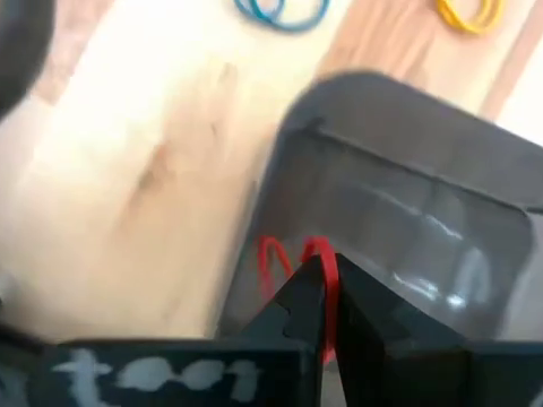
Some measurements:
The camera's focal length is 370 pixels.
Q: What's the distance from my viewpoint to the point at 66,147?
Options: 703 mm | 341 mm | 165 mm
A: 165 mm
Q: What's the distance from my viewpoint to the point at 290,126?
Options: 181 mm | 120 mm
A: 181 mm
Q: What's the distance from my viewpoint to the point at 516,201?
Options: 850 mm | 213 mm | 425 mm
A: 213 mm
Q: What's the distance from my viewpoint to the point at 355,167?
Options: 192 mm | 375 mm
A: 192 mm
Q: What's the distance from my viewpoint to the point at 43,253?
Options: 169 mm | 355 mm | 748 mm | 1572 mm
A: 169 mm
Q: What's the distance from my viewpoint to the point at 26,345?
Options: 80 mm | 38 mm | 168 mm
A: 168 mm
